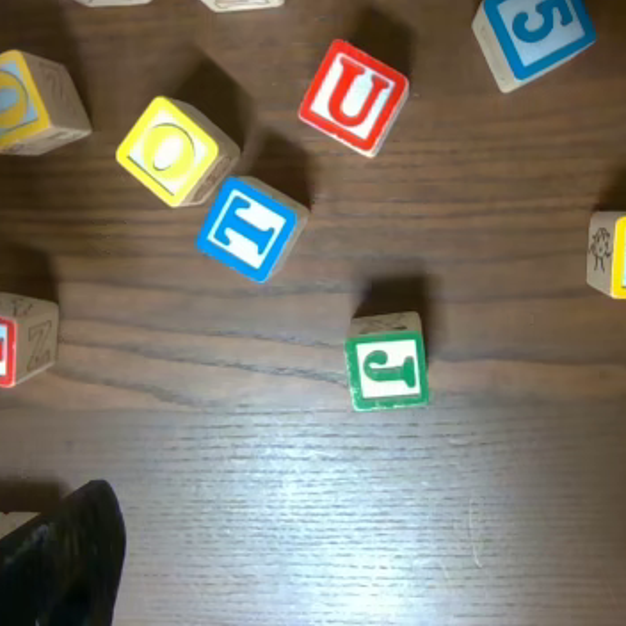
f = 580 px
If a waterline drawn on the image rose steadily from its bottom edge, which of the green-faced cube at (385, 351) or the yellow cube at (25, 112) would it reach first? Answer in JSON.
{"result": "the green-faced cube"}
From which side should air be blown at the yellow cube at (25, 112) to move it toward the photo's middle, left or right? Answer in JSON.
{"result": "left"}
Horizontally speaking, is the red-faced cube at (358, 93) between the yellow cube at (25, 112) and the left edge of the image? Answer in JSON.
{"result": "no"}
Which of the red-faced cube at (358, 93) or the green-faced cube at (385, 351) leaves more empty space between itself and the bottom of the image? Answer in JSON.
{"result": "the red-faced cube"}
